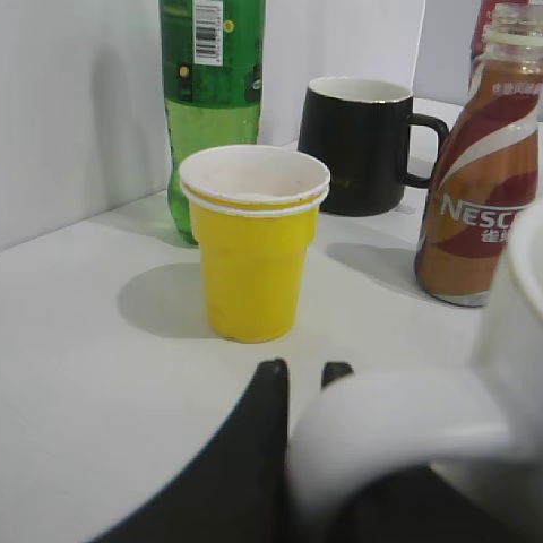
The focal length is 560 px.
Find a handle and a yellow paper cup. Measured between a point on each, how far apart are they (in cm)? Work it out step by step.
Handle: pixel (375, 424), depth ≈ 7.1 cm
Yellow paper cup: pixel (251, 248), depth ≈ 24.7 cm
Gap across the image ≈ 3.7 cm
Depth gap = 24.7 - 7.1 = 17.6 cm
Distance = √(gap across the image² + depth gap²) = √(3.7² + 17.6²) = 18.0 cm
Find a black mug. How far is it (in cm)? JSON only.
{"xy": [356, 121], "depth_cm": 38.9}
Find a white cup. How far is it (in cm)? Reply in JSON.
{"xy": [537, 430], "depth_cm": 7.4}
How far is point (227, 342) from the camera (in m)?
0.277
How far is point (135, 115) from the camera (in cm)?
39.3
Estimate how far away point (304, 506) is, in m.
0.075
